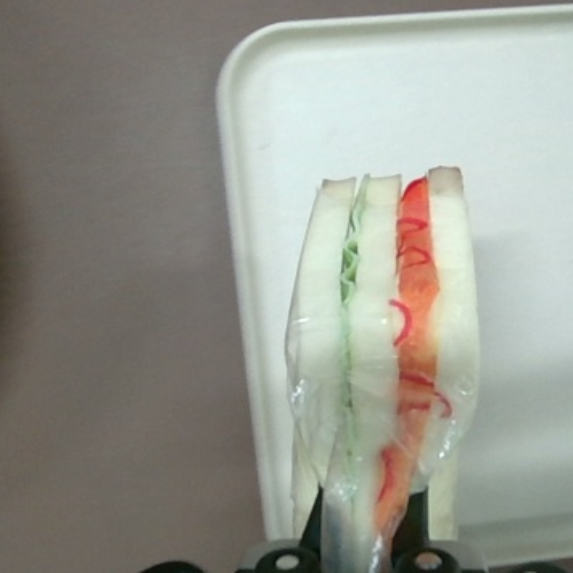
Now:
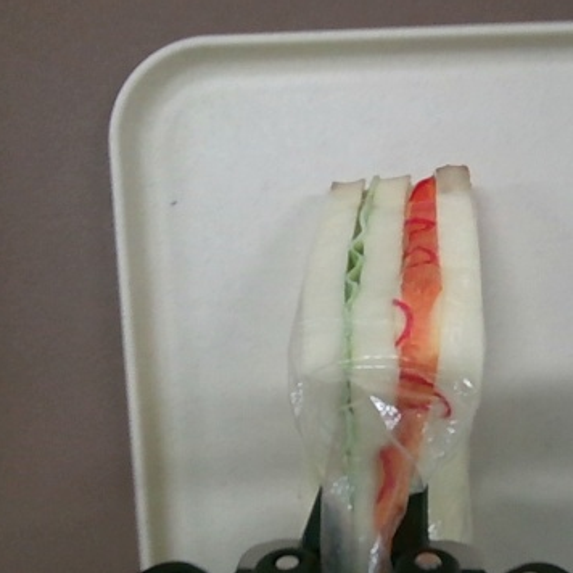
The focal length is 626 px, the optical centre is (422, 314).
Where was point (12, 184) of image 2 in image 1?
[144, 134]
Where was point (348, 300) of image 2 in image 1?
moved
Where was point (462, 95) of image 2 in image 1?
[475, 62]
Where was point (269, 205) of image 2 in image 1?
[335, 146]
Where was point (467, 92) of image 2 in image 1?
[478, 59]
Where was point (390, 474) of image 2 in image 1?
moved
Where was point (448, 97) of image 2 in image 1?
[464, 63]
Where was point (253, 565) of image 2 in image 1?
on the gripper
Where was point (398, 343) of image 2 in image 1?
moved
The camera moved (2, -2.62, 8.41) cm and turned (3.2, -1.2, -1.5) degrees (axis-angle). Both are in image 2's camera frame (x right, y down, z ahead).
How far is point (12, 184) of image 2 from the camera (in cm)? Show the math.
Match in image 1: (144, 134)
Lens distortion: small
Corrected for the turn = (144, 134) rotated by (-3.2, 1.2, 1.5) degrees = (168, 166)
Disparity in x = 168 - 12 = 156 px
Pixels from centre = 168 - 422 = -254 px
Depth = (focal length · move right - pixels from centre · move ahead) / disparity = (626 · 2 - (-254) · 8.41) / 156 = (1252 - (-2136.14)) / 156 = 3388.14 / 156 = 21.7 cm
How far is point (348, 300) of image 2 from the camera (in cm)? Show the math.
Match in image 1: it moved, so can't triangulate
Estimated depth ≈ 14.7 cm
